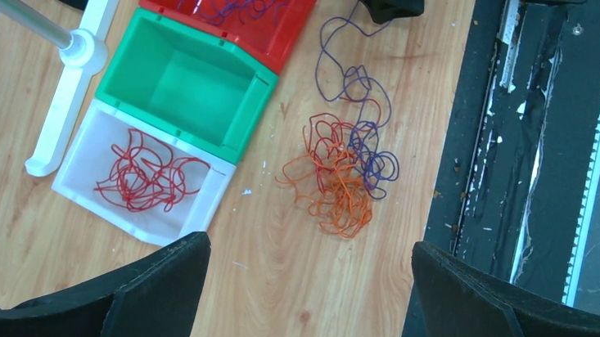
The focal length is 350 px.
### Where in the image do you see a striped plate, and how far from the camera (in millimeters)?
Striped plate not visible.

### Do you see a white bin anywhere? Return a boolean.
True

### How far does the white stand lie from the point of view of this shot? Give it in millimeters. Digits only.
493

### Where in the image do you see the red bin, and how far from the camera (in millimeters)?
(285, 41), 426 mm

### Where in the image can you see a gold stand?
Not in view.

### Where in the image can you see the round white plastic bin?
Not in this picture.

